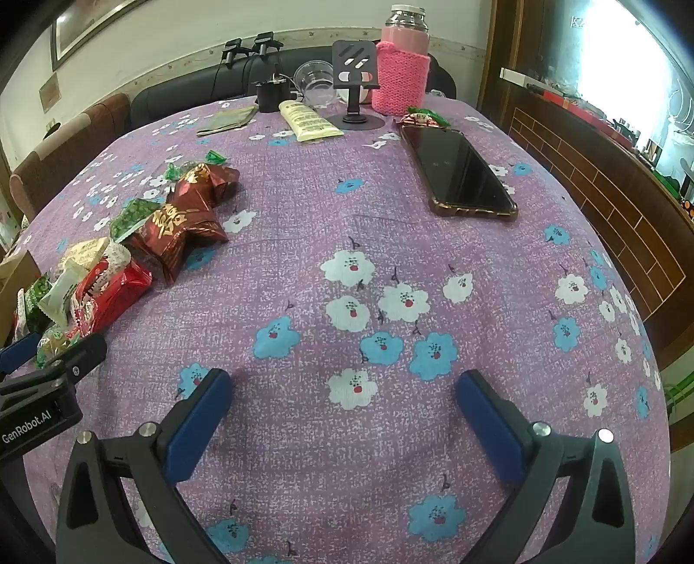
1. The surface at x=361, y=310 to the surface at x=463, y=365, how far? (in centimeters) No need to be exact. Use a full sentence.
The vector from the surface at x=361, y=310 to the surface at x=463, y=365 has a length of 6 cm.
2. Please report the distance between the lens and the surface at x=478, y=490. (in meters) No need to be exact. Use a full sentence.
The camera is separated from the surface at x=478, y=490 by 0.08 m.
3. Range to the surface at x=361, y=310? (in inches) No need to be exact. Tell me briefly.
The depth of the surface at x=361, y=310 is 5 in.
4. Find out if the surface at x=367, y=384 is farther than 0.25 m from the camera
Nope.
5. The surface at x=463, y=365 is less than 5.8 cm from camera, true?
Nope.
